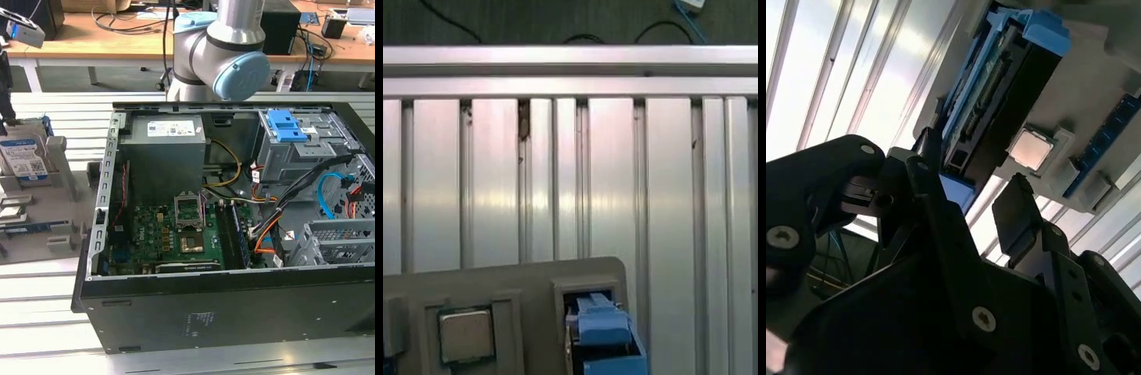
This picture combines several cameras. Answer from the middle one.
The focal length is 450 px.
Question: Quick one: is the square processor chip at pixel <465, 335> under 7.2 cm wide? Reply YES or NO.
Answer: YES

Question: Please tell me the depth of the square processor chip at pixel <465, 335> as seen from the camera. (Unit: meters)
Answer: Around 0.286 m.

